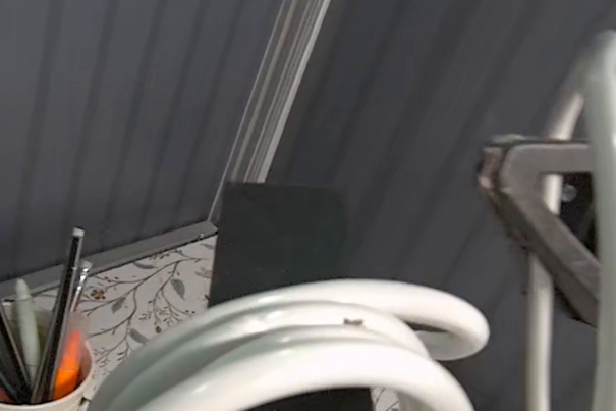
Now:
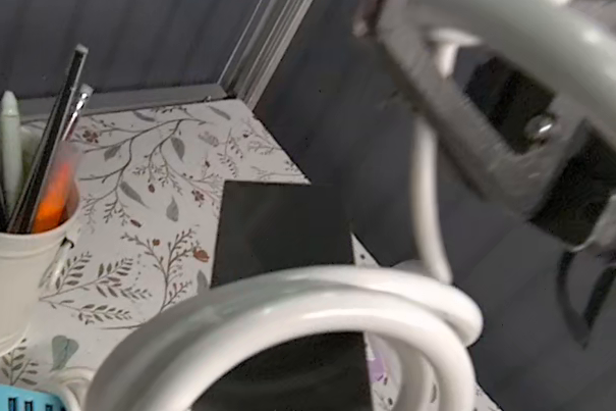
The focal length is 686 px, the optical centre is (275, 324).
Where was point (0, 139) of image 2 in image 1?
[17, 321]
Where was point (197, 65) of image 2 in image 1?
[185, 210]
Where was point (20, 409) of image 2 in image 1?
out of view
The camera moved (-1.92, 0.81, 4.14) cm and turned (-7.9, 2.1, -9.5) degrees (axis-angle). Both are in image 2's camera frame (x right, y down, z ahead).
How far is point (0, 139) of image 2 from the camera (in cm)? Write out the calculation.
In image 1: (17, 321)
Lens distortion: small, but non-square pixels can throw off triangulation
Depth: about 41.7 cm
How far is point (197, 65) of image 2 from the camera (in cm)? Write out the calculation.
In image 1: (185, 210)
Lens distortion: small, but non-square pixels can throw off triangulation
Depth: about 77.3 cm
